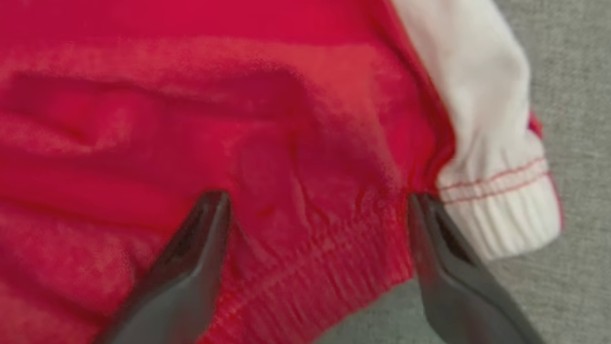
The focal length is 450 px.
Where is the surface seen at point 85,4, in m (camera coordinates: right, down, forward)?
(-0.051, -0.039, 0.103)

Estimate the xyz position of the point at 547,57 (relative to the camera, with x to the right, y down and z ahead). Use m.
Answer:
(0.058, -0.027, 0.106)

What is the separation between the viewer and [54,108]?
10.0cm

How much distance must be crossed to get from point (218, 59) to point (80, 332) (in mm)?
69

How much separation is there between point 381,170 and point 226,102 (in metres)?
0.04

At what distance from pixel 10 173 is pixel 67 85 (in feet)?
0.08

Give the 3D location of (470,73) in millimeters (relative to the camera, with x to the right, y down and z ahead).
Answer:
(35, -21, 94)

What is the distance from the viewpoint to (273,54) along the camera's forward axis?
0.10 meters

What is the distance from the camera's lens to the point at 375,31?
102 millimetres

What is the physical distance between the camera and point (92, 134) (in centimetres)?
9.8

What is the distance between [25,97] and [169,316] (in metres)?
0.06

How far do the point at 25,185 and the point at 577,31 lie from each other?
5.28 inches

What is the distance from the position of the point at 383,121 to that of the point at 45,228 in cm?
8.0

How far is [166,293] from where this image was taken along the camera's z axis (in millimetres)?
77

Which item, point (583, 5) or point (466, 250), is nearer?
point (466, 250)

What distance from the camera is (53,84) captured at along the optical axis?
99 mm

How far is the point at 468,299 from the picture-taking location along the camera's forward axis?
0.248 feet

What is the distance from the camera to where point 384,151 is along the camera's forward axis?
10.0 cm

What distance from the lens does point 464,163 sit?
0.10 metres
